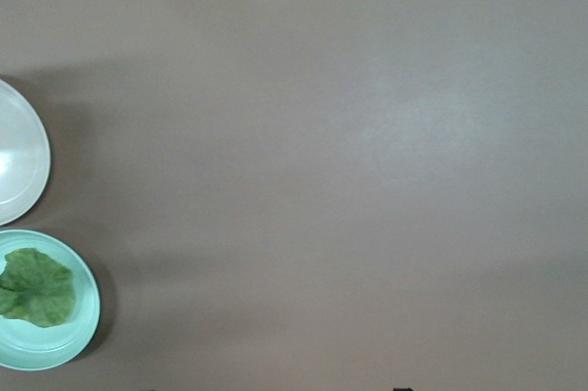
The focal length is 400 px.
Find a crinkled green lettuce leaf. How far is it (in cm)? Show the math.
Position in the image: (33, 290)
Opposite edges: (16, 318), (33, 248)
Span in pixels = √((33 - 16)² + (318 - 248)²) = 72 px
Actual span ≈ 10.2 cm
Distance = focal length · actual span / span in pixels = 400 · 10.2 / 72 = 56.7 cm
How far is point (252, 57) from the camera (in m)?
0.520
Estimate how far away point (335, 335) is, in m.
0.579
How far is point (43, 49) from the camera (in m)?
0.509
